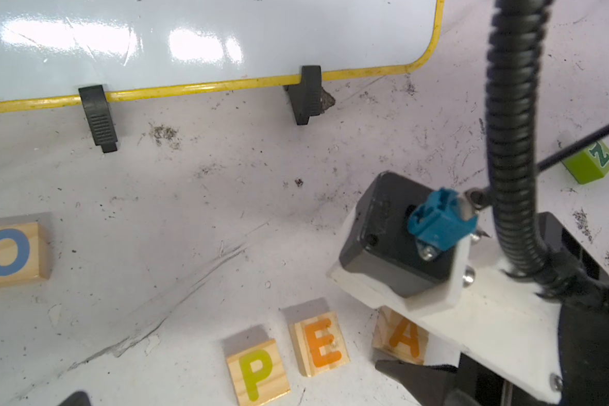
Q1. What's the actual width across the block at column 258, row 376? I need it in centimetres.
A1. 3.0 centimetres

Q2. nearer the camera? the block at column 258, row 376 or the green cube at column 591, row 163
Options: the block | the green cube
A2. the block

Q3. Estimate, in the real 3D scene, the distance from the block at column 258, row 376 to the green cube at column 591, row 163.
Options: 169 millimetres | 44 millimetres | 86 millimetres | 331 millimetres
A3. 331 millimetres

